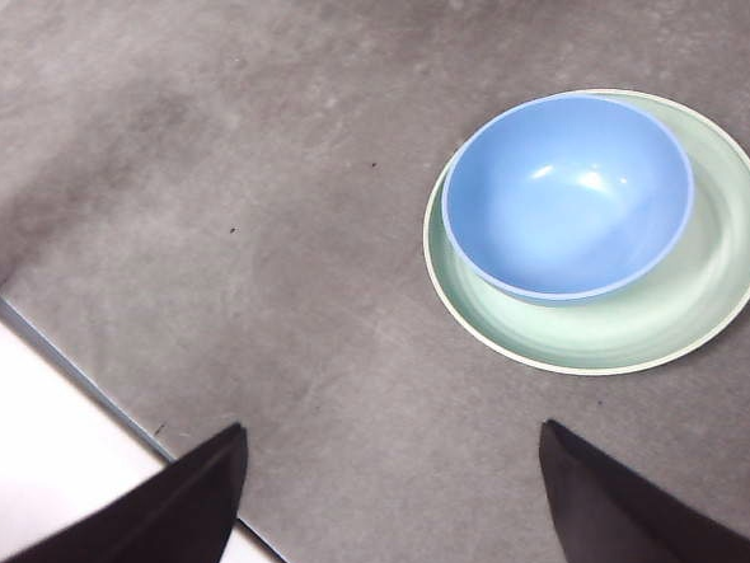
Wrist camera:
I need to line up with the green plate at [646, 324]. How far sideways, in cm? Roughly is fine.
right 15 centimeters
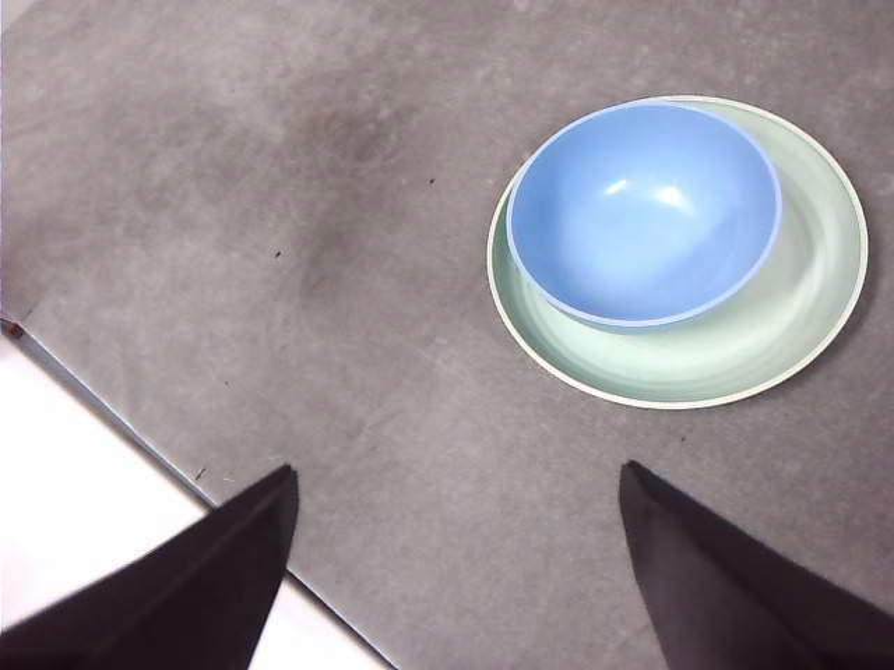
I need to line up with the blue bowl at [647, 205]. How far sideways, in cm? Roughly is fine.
right 12 centimeters
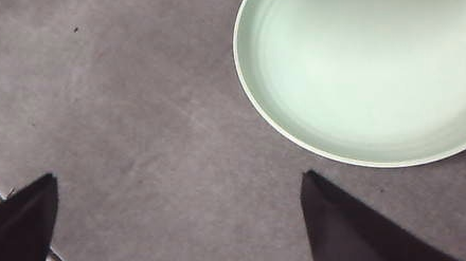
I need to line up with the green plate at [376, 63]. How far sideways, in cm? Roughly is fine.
right 14 centimeters
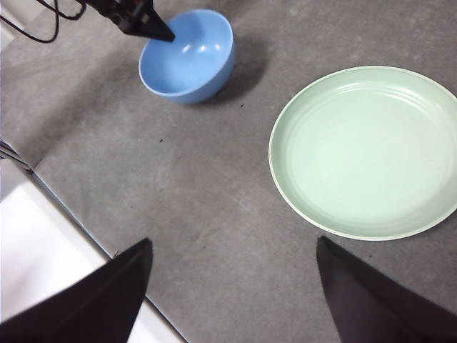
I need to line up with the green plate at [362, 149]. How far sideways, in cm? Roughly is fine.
right 14 centimeters
